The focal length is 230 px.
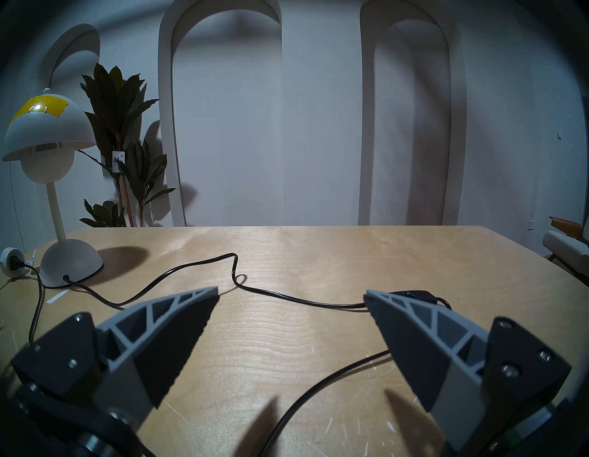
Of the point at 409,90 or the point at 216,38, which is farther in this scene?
the point at 409,90

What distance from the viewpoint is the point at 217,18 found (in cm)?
133.2

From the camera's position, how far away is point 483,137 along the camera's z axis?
1.433m

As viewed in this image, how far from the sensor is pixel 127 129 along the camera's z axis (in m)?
1.258

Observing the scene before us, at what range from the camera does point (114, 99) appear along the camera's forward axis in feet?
3.412

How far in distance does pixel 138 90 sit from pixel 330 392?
174.2 centimetres

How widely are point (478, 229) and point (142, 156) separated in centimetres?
164.6

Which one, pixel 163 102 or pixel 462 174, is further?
pixel 462 174

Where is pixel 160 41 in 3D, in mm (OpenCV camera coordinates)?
(-863, -1223, 1217)

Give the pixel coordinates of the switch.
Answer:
[413, 294]

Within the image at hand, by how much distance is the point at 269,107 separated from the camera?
1499 millimetres

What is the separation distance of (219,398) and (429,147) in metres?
2.016

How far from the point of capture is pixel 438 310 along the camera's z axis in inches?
2.88

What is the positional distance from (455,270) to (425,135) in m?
1.690

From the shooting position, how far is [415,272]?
1.082 ft

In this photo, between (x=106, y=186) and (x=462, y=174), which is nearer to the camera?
(x=106, y=186)

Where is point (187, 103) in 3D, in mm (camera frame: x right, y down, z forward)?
(-733, -875, 1477)

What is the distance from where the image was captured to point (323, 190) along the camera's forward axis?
150.3 cm
